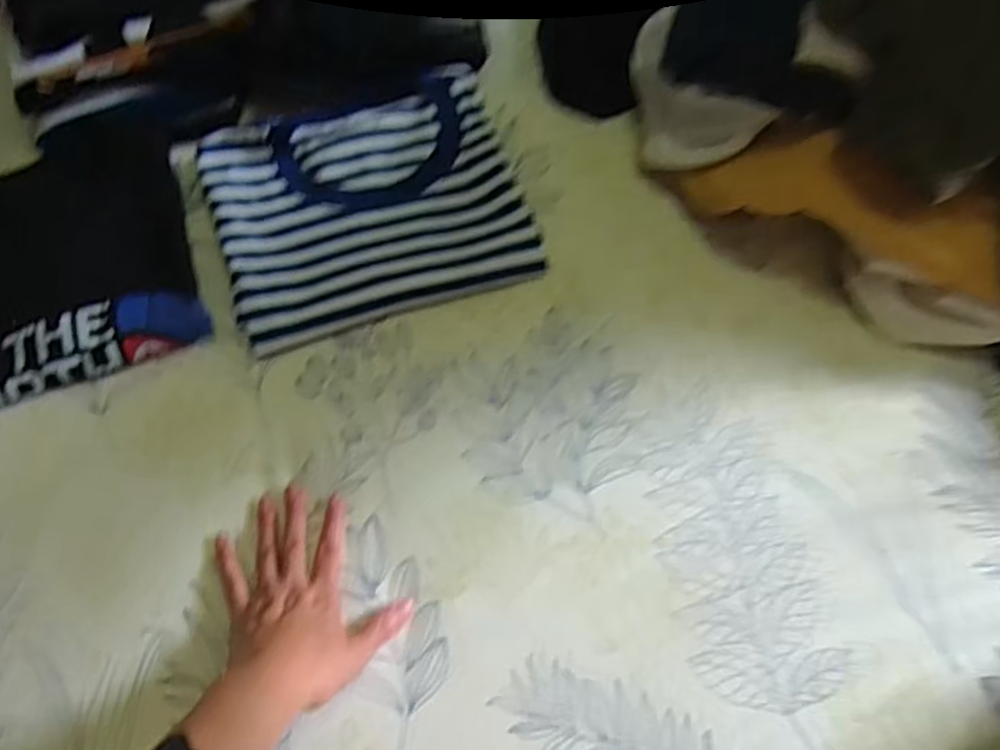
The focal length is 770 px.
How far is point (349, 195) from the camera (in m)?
0.700
